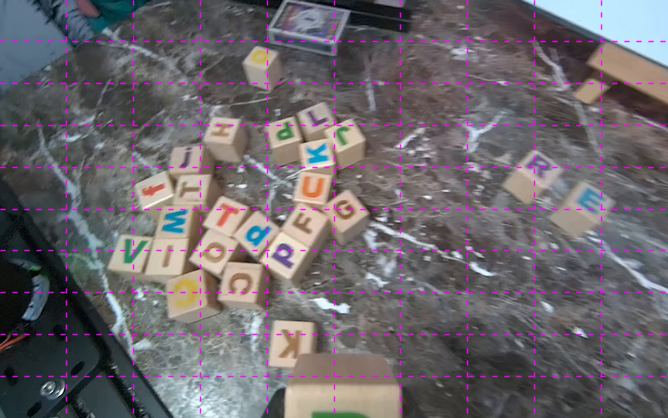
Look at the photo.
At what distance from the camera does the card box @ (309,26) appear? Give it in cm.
39.2

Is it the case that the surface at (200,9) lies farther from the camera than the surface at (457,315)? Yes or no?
Yes.

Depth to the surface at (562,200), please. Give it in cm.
29.1

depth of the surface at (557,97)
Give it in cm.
34.8

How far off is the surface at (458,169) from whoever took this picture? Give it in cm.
31.3

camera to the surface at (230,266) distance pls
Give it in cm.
24.5

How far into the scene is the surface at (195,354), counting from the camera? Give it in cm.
24.6

